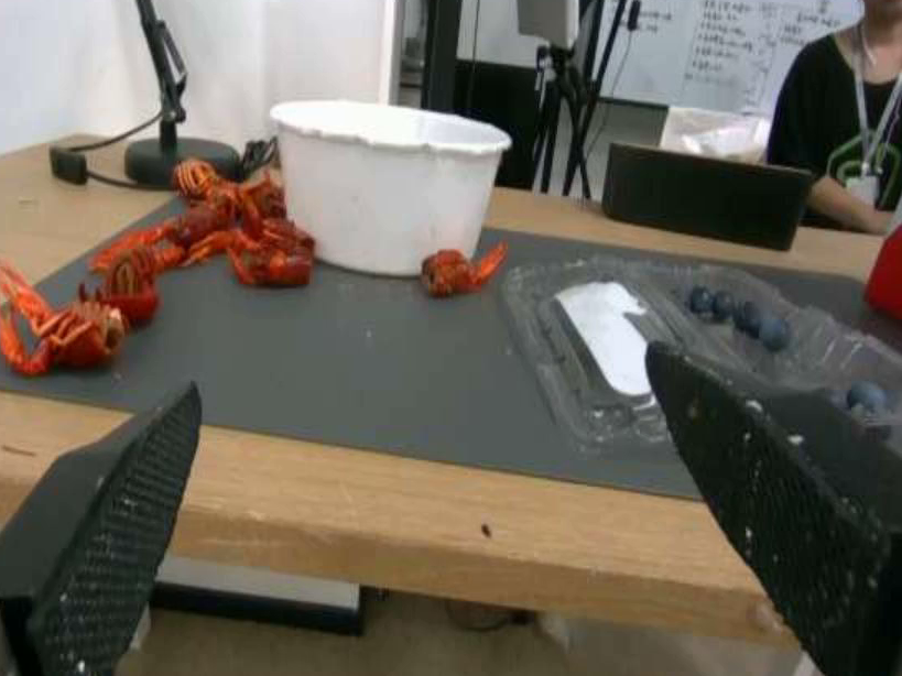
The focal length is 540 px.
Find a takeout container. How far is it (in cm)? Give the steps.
Location: (388, 183)
Edges: (283, 174), (487, 205)
Span in pixels = √((487 - 283)² + (205 - 174)²) = 206 px
Real span ≈ 17.9 cm
Distance from the camera = focal length × real span / span in pixels = 540 × 17.9 / 206 = 46.9 cm
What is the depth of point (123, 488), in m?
0.086
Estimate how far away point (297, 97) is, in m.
0.774
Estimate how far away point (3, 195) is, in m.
0.564
